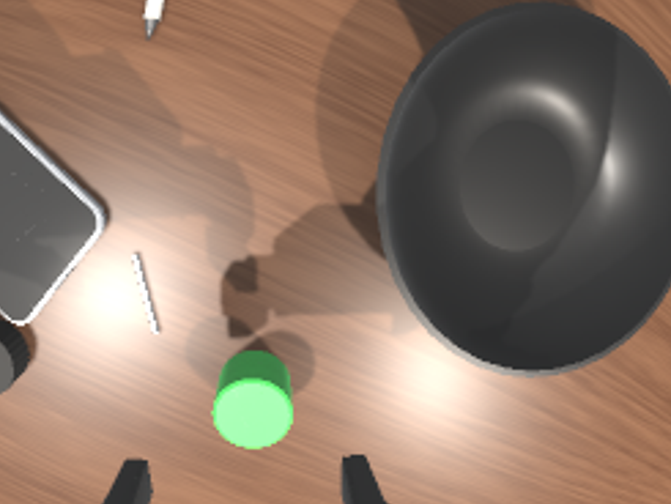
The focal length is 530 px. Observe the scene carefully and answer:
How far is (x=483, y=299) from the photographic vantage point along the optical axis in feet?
0.753

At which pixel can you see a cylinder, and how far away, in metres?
(253,401), 0.206 metres

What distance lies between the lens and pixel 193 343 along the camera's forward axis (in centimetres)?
23.2

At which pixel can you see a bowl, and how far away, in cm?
[535,190], 23.1 cm

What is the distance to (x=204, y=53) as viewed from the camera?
20.6 cm

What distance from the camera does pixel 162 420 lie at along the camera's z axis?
0.782 feet

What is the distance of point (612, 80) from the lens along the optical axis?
205mm

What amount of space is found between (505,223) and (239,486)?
18.5cm

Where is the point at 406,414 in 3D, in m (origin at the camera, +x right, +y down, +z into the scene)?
(0.036, 0.080, 0.252)

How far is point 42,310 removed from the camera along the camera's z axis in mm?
220

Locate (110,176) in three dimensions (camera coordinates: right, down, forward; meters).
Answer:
(-0.095, -0.034, 0.212)

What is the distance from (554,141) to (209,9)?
16.1 centimetres

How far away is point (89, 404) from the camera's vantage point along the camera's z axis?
0.761ft

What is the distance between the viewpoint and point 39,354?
224 mm
